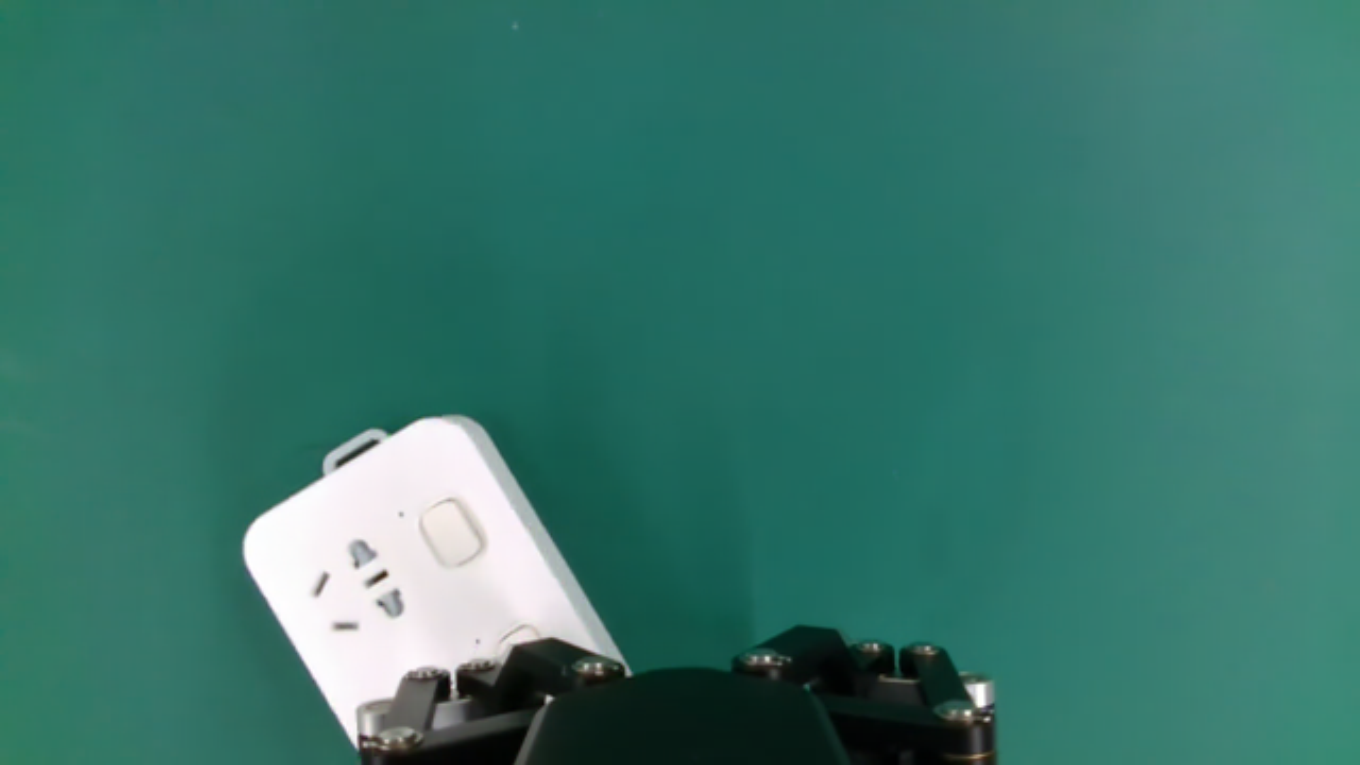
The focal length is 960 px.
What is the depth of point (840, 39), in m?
0.304
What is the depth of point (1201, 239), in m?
0.302
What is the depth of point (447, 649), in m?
0.275
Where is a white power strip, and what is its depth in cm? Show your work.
Location: (404, 559)
Endpoints: (304, 660), (537, 519)
Size in pixels = sqrt((537 - 304)^2 + (660 - 519)^2) = 272 px
Actual size: about 7.7 cm
Distance = focal length * actual size / size in pixels = 960 * 7.7 / 272 = 27.2 cm
